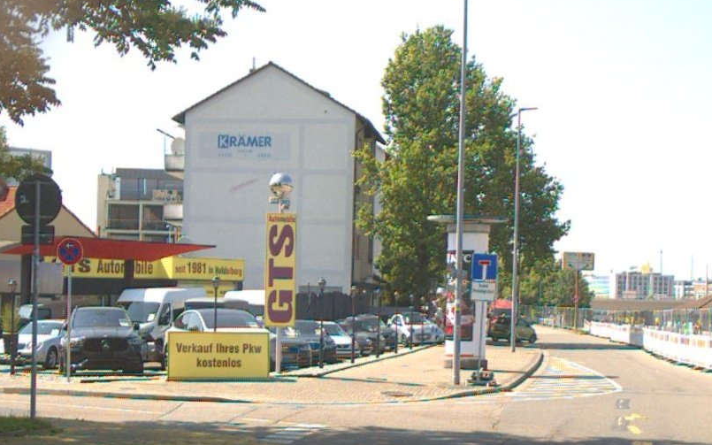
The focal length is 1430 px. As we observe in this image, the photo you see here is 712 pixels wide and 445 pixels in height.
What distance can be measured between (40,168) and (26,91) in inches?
169

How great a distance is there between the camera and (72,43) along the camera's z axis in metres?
19.6

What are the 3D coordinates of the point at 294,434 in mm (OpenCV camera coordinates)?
(-820, 2722, 19062)

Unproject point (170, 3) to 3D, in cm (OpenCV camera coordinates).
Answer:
(-222, -249, 1715)

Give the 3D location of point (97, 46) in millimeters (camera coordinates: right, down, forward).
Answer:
(-3284, -2133, 18203)

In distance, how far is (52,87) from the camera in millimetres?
18871

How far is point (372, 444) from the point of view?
58.5 feet

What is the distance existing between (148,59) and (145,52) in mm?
86

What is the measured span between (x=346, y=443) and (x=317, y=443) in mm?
357

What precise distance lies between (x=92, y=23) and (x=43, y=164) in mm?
3271

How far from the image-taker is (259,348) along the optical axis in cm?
3331

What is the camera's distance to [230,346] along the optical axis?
33.1m

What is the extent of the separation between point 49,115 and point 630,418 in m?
11.3

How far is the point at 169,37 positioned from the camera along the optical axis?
1714 centimetres

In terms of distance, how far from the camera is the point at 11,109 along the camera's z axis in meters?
16.7

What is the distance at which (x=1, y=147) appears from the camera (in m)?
20.9

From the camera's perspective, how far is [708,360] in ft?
153
